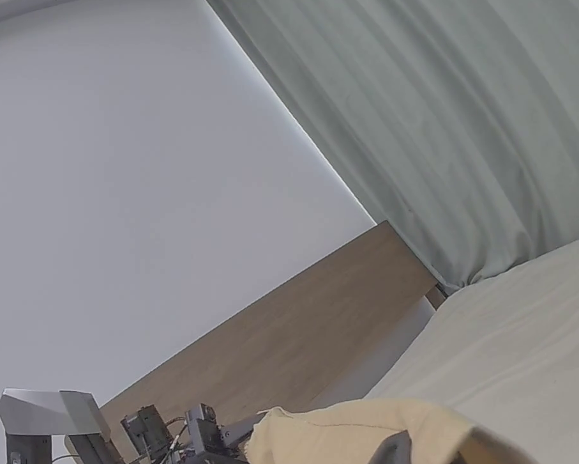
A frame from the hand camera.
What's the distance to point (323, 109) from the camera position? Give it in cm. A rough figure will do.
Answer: 157 centimeters.
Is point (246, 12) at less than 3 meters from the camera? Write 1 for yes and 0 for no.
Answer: 1
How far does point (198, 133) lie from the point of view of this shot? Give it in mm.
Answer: 1565 millimeters.
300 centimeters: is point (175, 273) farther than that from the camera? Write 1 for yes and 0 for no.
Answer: 0
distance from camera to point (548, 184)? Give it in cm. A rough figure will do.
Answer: 87 centimeters.
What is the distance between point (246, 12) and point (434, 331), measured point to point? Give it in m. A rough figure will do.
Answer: 1.87 meters.
